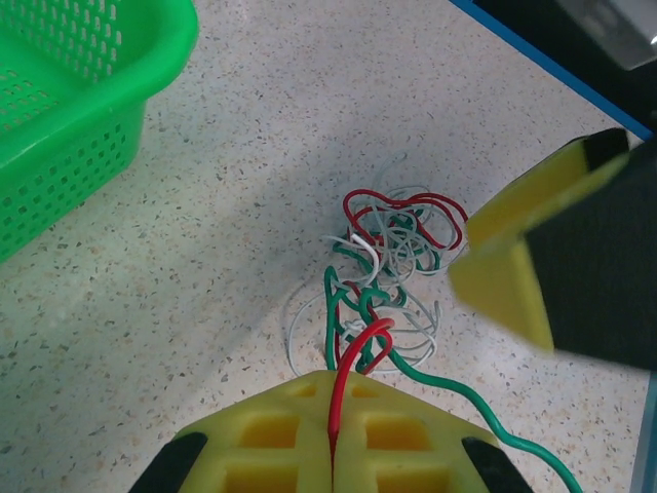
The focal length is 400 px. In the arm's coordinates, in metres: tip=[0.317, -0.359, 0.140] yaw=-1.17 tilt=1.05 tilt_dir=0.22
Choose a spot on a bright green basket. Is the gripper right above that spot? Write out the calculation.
Bright green basket: pixel (83, 62)
Where the gripper would land: (259, 443)
Offset right in the picture: about -0.133 m
Offset up in the picture: about 0.202 m
Picture right, in the arm's axes = (cos(yaw), sin(yaw)) = (cos(-1.17), sin(-1.17)) = (0.390, -0.921)
Picture up, in the arm's axes = (-sin(yaw), cos(yaw)) = (0.921, 0.390)
Move = offset right * picture right + offset up * picture up = -0.133 * (0.390, -0.921) + 0.202 * (0.921, 0.390) = (0.134, 0.201) m
Goal = tip + move = (0.317, -0.359) + (0.134, 0.201) = (0.451, -0.158) m
Distance to move = sqrt(0.134^2 + 0.201^2) = 0.242 m
Lined up (within 0.02 m)? 0.242 >= 0.02, so no
